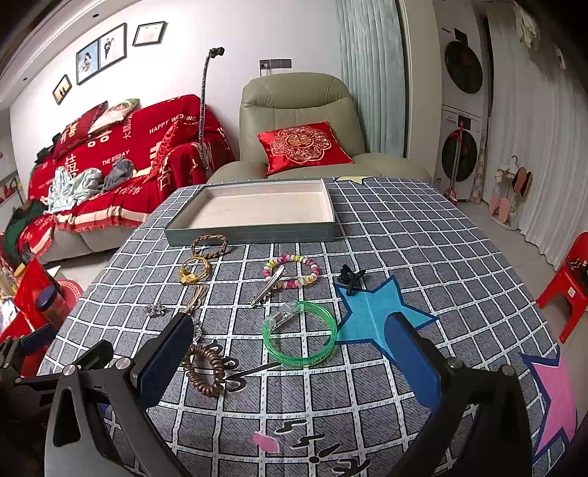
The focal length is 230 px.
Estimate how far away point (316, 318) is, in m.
0.24
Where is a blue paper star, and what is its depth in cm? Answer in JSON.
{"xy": [368, 308], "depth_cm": 24.3}
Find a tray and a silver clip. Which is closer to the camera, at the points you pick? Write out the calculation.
Tray: at (266, 211), depth ≈ 44.7 cm
Silver clip: at (266, 290), depth ≈ 26.9 cm
Depths: 26.9 < 44.7
Closer: silver clip
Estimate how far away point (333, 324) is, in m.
0.22
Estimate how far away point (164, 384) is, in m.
0.07
